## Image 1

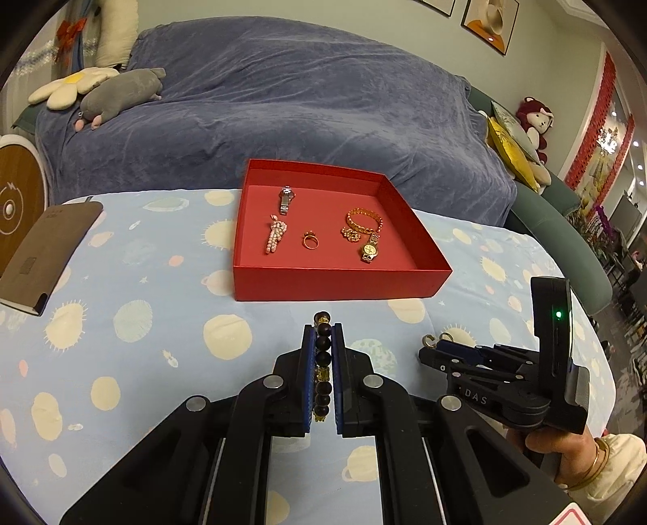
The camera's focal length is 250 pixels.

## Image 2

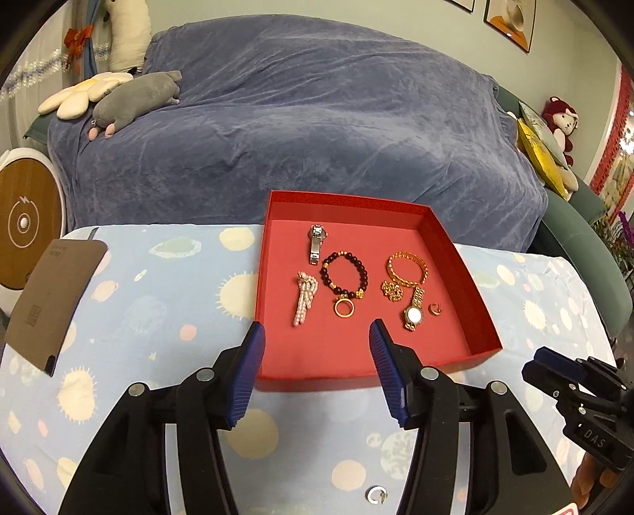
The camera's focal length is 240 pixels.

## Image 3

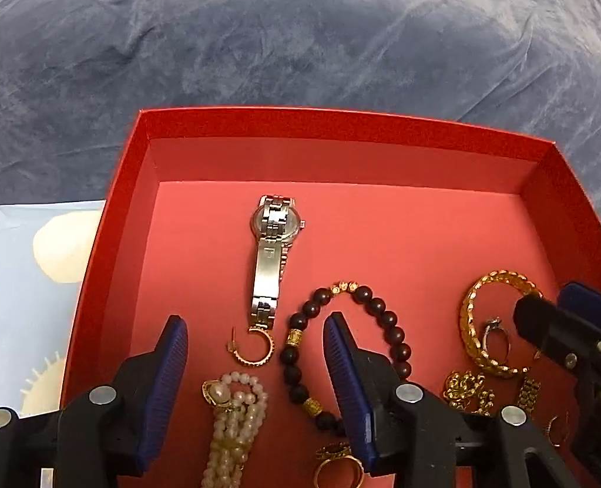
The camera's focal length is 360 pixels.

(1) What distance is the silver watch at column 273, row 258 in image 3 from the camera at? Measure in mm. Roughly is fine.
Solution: 160
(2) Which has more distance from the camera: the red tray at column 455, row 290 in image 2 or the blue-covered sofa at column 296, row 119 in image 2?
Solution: blue-covered sofa
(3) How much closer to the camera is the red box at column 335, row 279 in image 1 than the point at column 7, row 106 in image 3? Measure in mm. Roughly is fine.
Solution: 233
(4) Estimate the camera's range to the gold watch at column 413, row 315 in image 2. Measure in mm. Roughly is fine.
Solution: 254
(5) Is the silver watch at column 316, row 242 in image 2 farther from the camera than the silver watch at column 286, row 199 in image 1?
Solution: no
